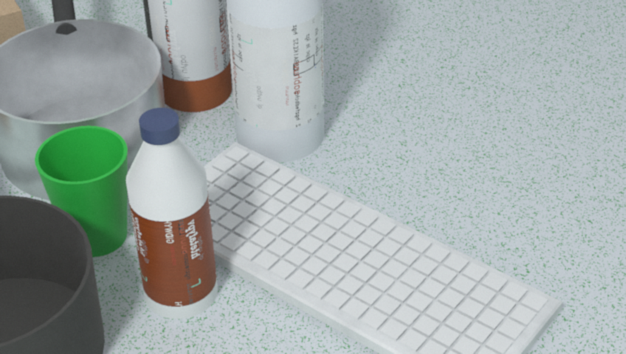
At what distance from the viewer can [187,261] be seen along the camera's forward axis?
91.6cm

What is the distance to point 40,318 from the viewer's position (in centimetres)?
95.4

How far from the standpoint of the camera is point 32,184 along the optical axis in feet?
3.498

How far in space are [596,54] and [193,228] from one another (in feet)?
1.831

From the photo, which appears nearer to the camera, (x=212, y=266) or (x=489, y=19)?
(x=212, y=266)

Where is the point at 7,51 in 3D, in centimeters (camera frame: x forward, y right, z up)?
(111.0, -29.8, 12.2)

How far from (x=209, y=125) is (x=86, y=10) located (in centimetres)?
27.0

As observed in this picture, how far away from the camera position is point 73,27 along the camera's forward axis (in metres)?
1.136

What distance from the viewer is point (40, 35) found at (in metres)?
1.131

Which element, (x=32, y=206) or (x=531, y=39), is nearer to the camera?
(x=32, y=206)

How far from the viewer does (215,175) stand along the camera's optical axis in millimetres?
1070

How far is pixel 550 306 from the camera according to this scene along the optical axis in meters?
0.942

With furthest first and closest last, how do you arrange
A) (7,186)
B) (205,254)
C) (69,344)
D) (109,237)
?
(7,186)
(109,237)
(205,254)
(69,344)

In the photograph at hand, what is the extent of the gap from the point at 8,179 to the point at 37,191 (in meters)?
0.044

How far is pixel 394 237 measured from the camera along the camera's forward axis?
1004mm

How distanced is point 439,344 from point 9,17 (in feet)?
1.938

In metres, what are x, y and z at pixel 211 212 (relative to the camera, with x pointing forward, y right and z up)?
(1.031, -0.092, -0.032)
